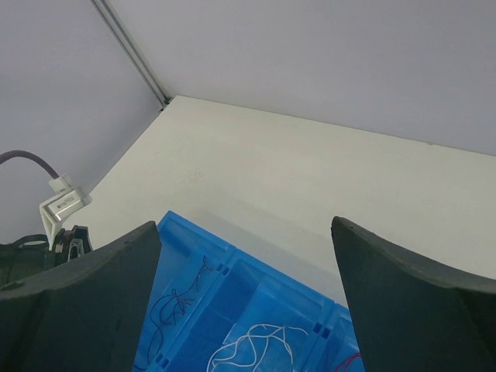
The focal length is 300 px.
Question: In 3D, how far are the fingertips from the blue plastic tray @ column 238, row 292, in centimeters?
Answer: Measured from the fingertips, the blue plastic tray @ column 238, row 292 is 33.8 centimeters away.

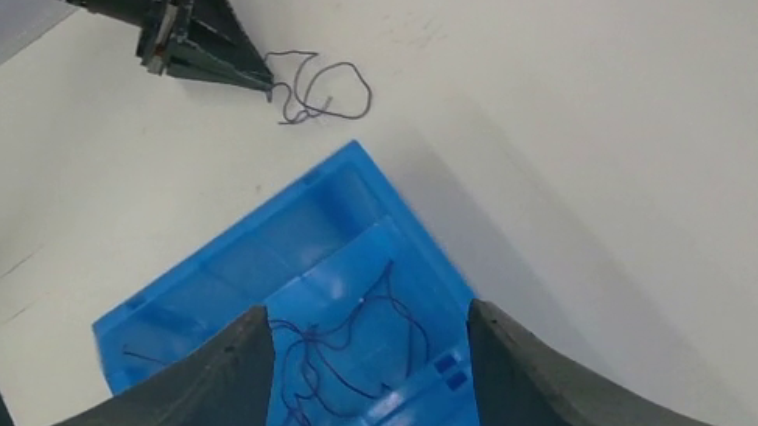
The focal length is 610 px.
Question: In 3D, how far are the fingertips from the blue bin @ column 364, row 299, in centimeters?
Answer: Measured from the fingertips, the blue bin @ column 364, row 299 is 31.3 centimeters away.

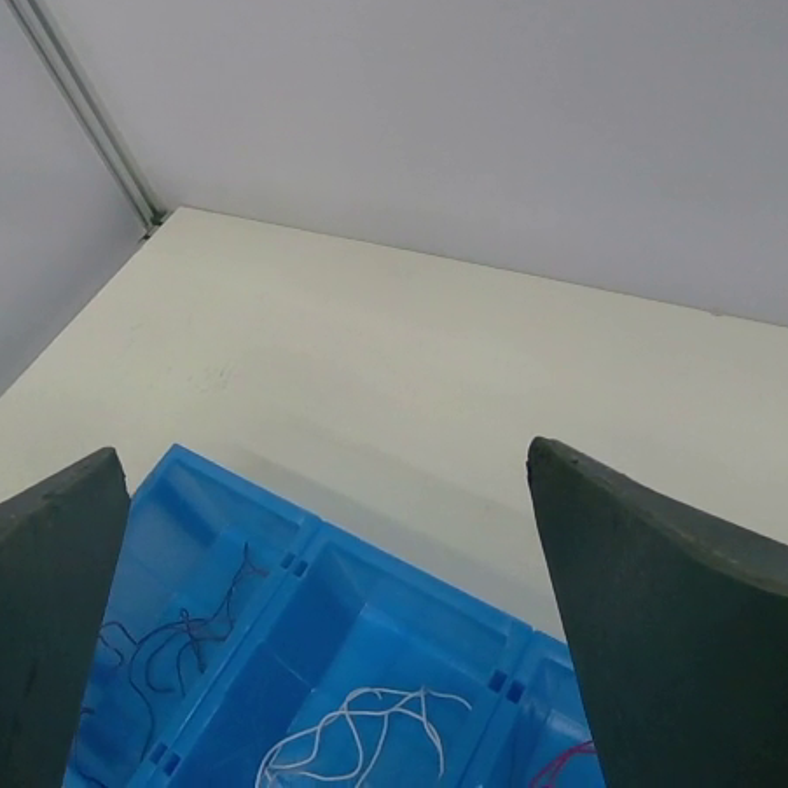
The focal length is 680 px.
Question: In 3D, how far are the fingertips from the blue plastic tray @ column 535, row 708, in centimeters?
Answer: Measured from the fingertips, the blue plastic tray @ column 535, row 708 is 32.7 centimeters away.

